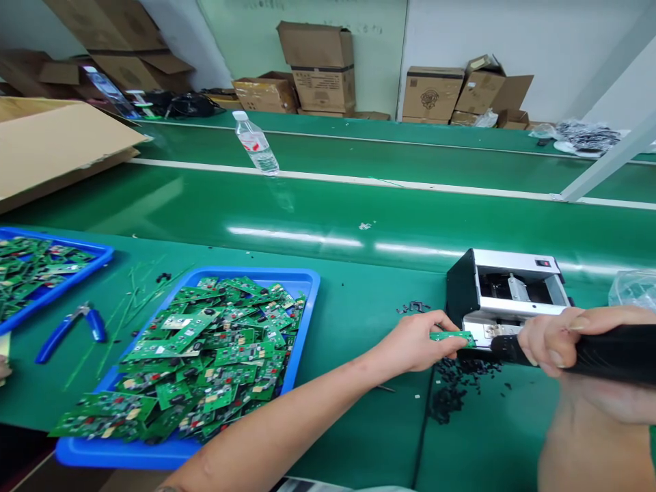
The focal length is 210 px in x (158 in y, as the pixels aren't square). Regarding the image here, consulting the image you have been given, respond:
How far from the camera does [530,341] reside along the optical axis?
0.14m

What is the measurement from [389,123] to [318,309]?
1271mm

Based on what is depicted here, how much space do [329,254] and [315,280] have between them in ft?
0.37

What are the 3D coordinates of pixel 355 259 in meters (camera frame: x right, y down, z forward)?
(0.066, 0.043, 0.497)

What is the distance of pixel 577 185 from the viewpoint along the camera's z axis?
1.609 feet

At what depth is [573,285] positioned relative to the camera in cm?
38.6

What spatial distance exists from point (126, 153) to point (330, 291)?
3.417 ft

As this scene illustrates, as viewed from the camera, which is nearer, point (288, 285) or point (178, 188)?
point (288, 285)

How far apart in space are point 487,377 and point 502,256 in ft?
0.86

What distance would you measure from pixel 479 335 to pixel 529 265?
15.6 cm

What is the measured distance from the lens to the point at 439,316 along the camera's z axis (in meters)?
0.28

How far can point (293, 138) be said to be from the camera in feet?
3.91

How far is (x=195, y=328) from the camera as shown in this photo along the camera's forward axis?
0.38 metres

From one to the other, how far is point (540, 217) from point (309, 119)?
130.2 cm

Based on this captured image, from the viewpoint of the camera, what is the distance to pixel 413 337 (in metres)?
0.25

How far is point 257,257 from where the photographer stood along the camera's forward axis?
21.39 inches

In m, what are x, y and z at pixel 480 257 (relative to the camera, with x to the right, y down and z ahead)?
(0.230, 0.023, 0.284)

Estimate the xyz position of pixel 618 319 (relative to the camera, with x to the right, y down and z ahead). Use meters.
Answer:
(0.171, 0.059, 0.090)

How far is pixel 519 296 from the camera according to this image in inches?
9.84
